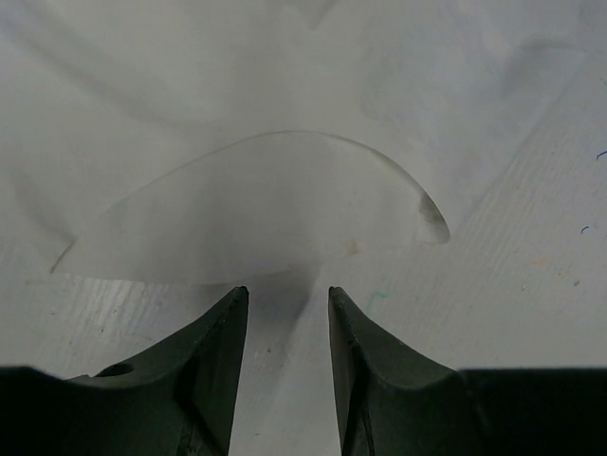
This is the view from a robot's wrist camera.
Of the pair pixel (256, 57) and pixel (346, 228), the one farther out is pixel (346, 228).
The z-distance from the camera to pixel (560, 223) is 19.4 cm.
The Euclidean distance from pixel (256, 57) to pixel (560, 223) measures 17.4 cm.
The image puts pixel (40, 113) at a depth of 13.2 cm.
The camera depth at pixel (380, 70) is 15.6 cm.
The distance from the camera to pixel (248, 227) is 15.7 cm.
